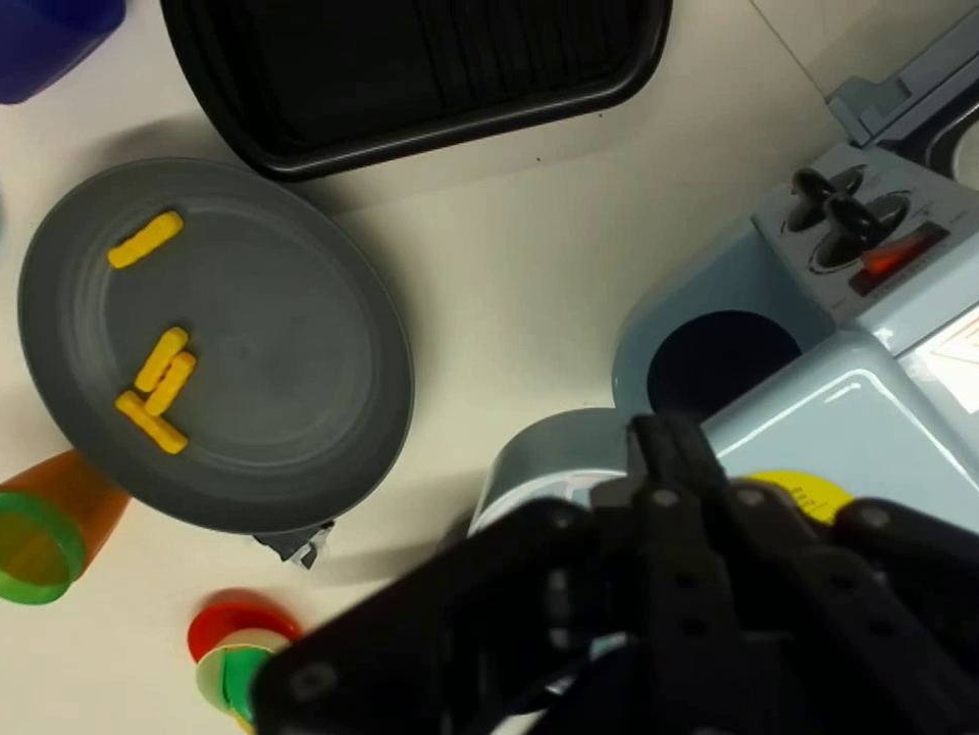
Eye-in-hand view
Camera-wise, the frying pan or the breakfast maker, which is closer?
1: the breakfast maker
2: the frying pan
1: the breakfast maker
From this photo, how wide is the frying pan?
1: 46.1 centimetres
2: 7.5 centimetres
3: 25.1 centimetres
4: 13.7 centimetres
3: 25.1 centimetres
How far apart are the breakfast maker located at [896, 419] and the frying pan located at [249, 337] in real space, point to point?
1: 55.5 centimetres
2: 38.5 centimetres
2: 38.5 centimetres
